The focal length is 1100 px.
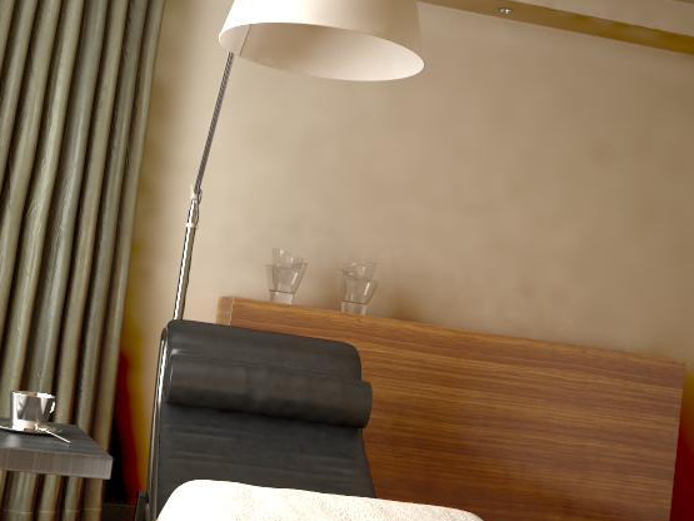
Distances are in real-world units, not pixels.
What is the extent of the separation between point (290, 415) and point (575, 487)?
4.66ft

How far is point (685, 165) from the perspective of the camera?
4.61m

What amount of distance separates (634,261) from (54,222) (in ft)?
7.65

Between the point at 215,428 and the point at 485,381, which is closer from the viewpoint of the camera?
the point at 215,428

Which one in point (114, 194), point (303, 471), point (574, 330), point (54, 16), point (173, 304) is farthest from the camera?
point (574, 330)

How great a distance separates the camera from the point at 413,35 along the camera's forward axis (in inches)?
89.7

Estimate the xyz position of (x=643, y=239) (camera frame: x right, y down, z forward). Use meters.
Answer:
(1.20, -0.09, 4.56)

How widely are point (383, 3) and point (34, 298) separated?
1817 millimetres

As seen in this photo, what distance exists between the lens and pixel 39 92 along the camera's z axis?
3.49m

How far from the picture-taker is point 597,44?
14.9ft

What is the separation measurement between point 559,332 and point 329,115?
1.26 meters

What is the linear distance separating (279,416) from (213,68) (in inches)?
66.0

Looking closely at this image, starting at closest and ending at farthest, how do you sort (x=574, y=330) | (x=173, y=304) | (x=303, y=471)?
(x=303, y=471)
(x=173, y=304)
(x=574, y=330)

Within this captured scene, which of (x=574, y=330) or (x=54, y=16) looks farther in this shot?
(x=574, y=330)

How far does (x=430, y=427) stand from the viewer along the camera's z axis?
3865 mm

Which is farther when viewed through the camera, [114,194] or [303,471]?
[114,194]

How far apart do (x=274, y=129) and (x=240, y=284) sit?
0.61 m

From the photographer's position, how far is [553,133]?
4.49 m

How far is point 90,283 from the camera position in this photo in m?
3.75

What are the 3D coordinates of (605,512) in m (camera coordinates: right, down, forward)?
(0.91, 0.89, 4.00)

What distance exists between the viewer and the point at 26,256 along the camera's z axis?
11.6ft

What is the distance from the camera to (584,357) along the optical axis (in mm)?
4006

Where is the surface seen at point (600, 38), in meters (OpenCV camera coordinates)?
(1.04, -0.91, 4.55)
